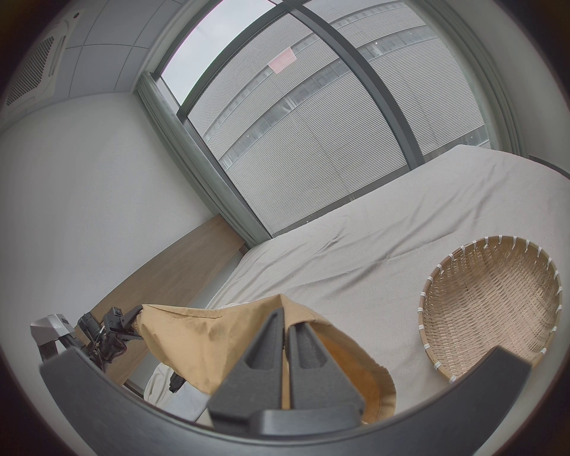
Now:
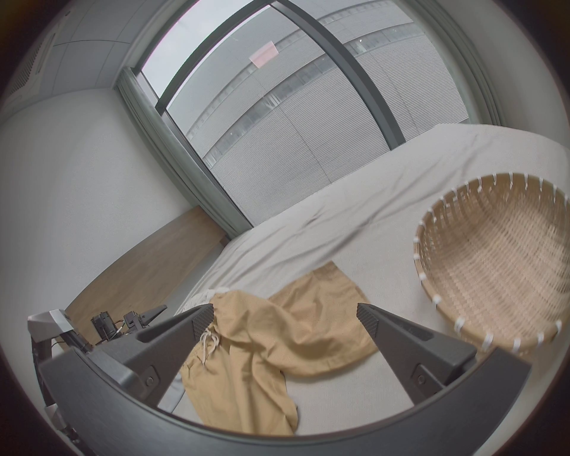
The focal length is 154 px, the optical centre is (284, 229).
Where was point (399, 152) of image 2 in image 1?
[418, 175]
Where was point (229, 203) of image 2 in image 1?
[249, 213]
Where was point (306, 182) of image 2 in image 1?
[325, 196]
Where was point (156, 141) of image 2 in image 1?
[178, 150]
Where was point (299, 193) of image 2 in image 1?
[318, 207]
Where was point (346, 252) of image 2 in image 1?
[364, 285]
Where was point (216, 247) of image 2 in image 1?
[236, 255]
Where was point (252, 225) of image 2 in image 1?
[270, 235]
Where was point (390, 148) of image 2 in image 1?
[409, 166]
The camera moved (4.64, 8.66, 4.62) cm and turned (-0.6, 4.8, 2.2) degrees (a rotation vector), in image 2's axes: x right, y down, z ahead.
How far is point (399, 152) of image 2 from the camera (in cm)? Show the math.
Same point in image 1: (418, 175)
Lens distortion: too large to triangulate
Depth ≈ 67.1 cm
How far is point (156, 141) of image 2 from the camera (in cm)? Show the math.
Same point in image 1: (178, 150)
Lens distortion: too large to triangulate
Depth ≈ 104.7 cm
